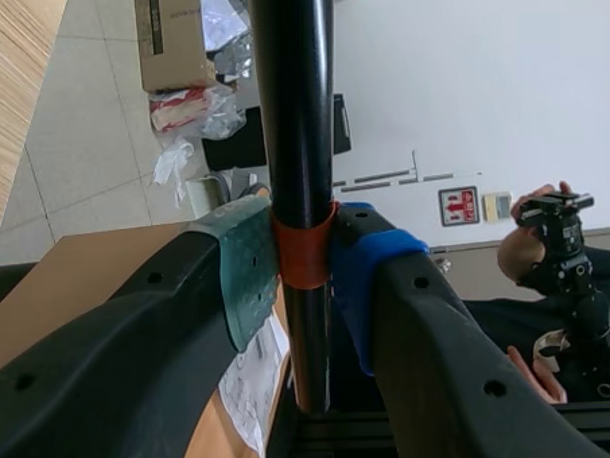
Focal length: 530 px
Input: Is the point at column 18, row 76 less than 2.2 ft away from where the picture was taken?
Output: Yes
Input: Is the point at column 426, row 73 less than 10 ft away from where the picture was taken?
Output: Yes
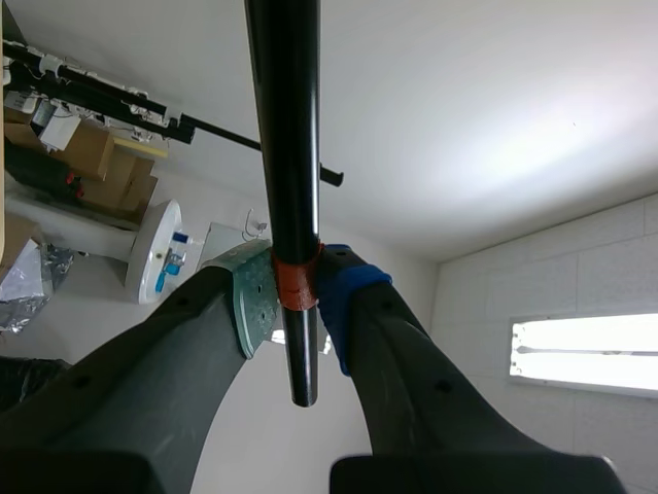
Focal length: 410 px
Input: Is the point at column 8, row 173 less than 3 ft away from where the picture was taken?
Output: No
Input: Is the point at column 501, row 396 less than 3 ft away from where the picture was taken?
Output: No
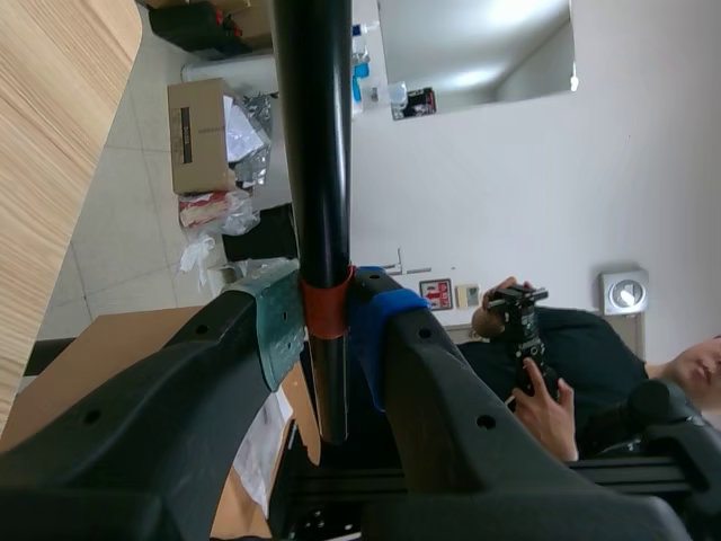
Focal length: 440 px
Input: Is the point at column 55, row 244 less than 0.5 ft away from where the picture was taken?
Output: No
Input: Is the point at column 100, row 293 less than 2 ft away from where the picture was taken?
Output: No
